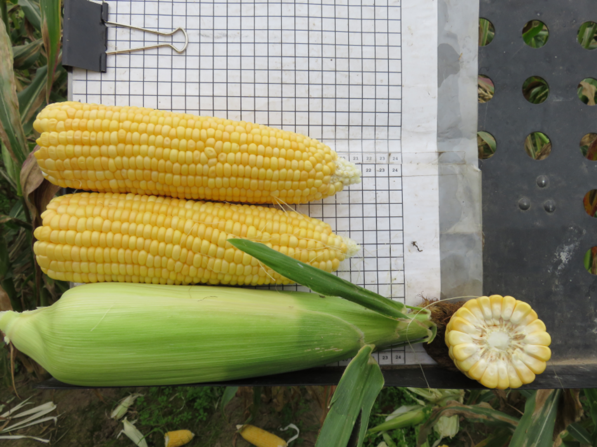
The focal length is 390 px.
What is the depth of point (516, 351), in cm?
27.2
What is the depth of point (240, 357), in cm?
26.5
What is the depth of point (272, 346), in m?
0.266
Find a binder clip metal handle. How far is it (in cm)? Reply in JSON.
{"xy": [153, 33], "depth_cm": 32.9}
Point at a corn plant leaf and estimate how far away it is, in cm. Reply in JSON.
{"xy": [319, 280], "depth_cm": 24.6}
